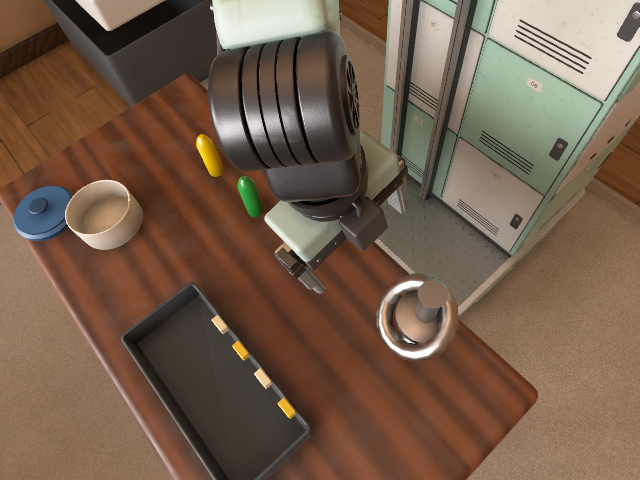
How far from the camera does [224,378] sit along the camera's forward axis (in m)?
0.656

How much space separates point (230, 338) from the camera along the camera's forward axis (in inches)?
26.91

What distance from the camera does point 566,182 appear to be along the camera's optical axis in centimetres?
105.4

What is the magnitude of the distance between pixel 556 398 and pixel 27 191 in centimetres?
141.9

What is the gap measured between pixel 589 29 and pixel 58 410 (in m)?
1.663

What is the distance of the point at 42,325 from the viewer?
155.0cm

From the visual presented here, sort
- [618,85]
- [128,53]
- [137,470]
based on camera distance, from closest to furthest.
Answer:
[618,85]
[137,470]
[128,53]

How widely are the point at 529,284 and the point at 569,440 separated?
0.465 m

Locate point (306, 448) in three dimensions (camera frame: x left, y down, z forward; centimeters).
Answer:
(1.8, 27.8, 60.9)

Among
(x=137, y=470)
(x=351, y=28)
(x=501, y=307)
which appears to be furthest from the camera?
(x=351, y=28)

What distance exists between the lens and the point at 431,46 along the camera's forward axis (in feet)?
3.482

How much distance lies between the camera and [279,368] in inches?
26.05

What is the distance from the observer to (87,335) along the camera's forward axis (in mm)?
711

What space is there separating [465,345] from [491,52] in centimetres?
62.4

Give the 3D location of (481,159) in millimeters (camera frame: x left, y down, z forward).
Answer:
(-416, -207, 1177)

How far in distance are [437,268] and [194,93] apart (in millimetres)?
850

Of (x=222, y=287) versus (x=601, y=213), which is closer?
(x=222, y=287)

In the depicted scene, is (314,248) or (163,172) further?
(163,172)

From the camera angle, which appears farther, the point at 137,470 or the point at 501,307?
the point at 501,307

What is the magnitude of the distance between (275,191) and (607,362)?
141.0 cm

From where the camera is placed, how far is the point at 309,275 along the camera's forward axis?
1.385 feet

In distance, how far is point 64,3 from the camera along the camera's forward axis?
212.6 cm

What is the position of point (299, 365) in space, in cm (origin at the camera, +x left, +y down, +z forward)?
(3.0, 18.2, 66.1)
